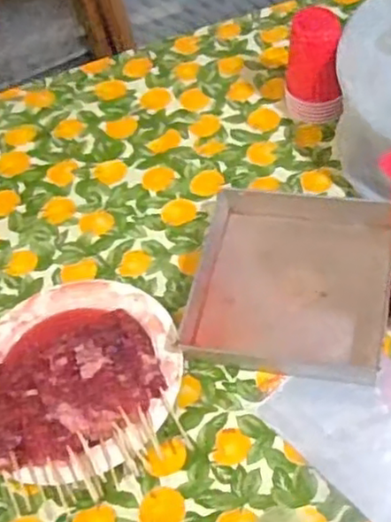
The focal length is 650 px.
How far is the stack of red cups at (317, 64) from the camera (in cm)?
94.1
